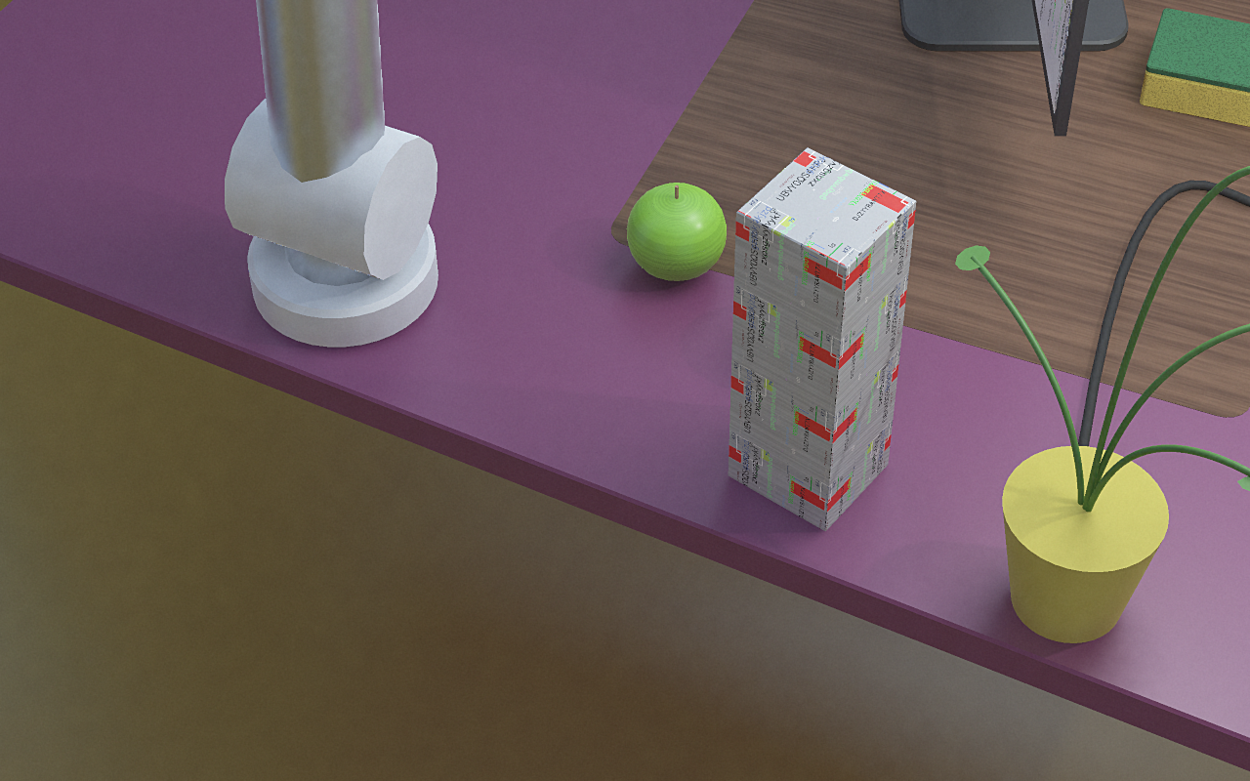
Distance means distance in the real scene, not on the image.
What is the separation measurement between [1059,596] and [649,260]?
14.95 inches

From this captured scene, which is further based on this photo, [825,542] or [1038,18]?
[1038,18]

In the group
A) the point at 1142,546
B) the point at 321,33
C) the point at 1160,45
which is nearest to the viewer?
the point at 1142,546

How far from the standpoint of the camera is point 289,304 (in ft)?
4.95

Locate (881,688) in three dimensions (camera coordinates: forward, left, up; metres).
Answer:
(2.120, -0.236, -0.275)

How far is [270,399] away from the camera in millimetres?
2377

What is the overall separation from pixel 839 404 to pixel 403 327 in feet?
1.12

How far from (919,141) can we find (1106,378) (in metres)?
0.26

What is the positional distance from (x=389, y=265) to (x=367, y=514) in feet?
2.64

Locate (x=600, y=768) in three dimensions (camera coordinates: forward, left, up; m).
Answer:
(2.065, 0.022, -0.339)

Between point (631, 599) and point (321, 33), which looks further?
point (631, 599)

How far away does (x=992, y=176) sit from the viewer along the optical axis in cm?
163.6

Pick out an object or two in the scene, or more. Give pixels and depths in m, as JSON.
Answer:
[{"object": "box", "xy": [816, 335], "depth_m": 1.303}]

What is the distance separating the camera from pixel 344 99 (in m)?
1.42

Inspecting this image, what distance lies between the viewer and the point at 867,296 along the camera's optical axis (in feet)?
4.25

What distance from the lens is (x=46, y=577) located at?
2222 millimetres

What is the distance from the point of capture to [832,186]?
4.250 ft

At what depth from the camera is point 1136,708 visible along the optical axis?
1337 mm
